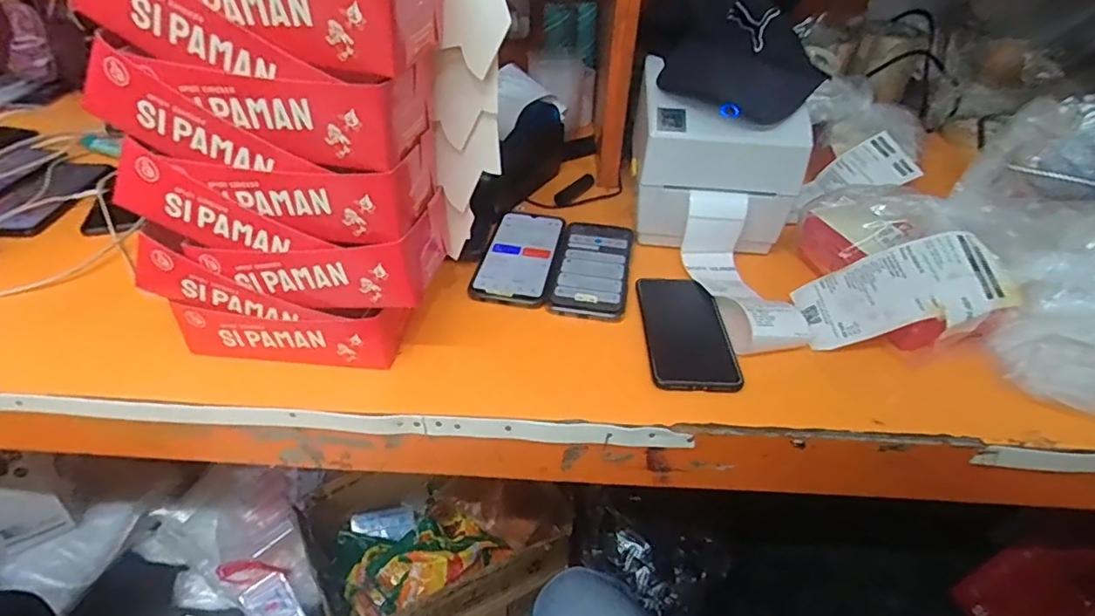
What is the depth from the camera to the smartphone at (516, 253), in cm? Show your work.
Edges: (528, 214), (503, 303)
True size across the view ≈ 10.3 cm
Apparent size = √((528 − 503)² + (303 − 214)²) = 92 px
Focal length ≈ 580 px
Depth = focal length × true size / apparent size = 580 × 10.3 / 92 = 64.9 cm
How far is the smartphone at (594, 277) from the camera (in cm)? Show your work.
Edges: (595, 224), (584, 317)
True size across the view ≈ 10.2 cm
Apparent size = √((595 − 584)² + (317 − 224)²) = 94 px
Depth = focal length × true size / apparent size = 580 × 10.2 / 94 = 62.9 cm
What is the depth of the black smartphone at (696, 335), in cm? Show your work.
Edges: (689, 279), (689, 391)
True size across the view ≈ 10.5 cm
Apparent size = 391 − 279 = 112 px
Depth = focal length × true size / apparent size = 580 × 10.5 / 112 = 54.4 cm
